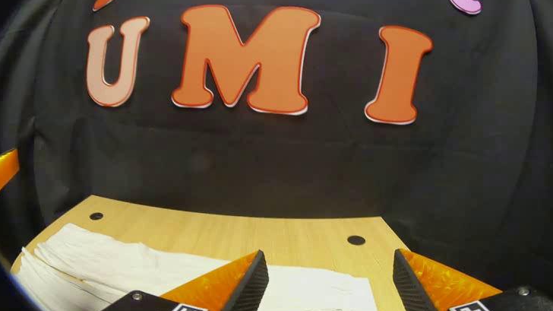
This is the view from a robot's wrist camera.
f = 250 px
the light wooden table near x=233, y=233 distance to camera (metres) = 0.616
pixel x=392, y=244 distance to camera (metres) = 0.581
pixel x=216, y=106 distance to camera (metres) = 0.568
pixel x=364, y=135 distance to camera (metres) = 0.599
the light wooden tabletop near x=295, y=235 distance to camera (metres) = 0.629
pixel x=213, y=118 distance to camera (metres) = 0.580
